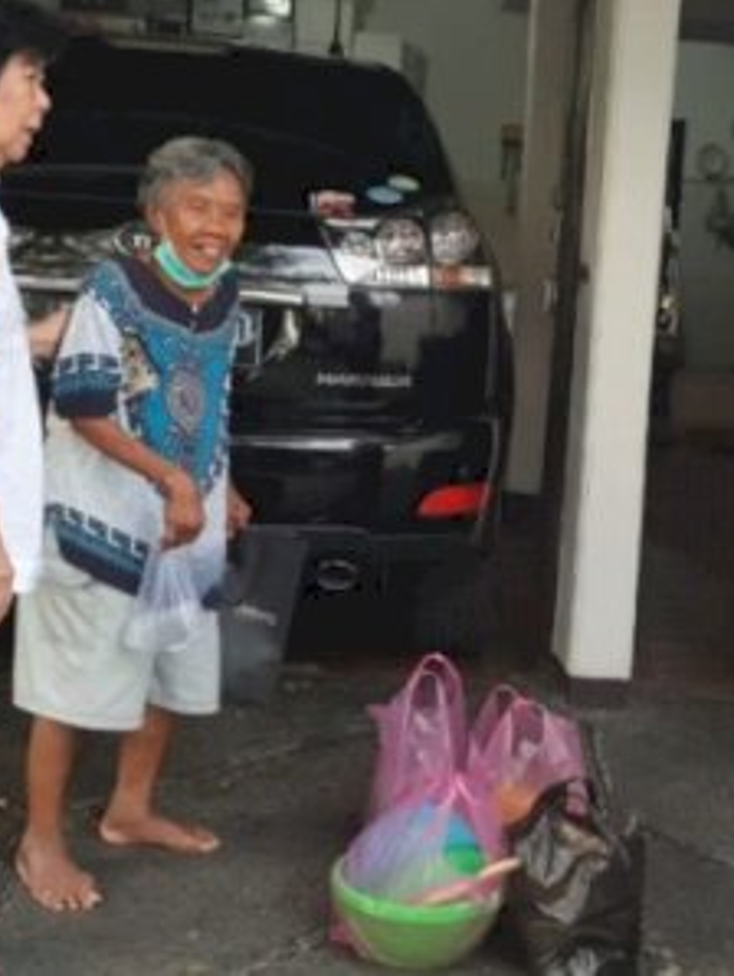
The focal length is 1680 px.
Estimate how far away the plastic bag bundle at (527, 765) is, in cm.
336.9
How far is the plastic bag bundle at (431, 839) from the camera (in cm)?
312.9
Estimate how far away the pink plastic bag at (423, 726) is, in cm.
341.4
